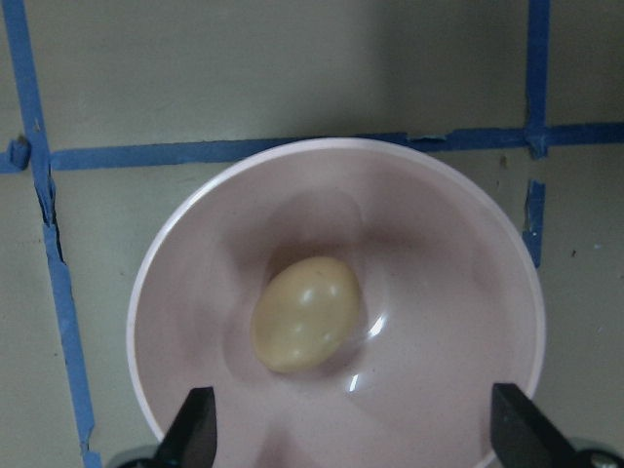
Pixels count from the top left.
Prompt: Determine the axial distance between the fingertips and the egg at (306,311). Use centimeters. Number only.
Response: 3.4

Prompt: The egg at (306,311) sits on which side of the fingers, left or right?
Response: left

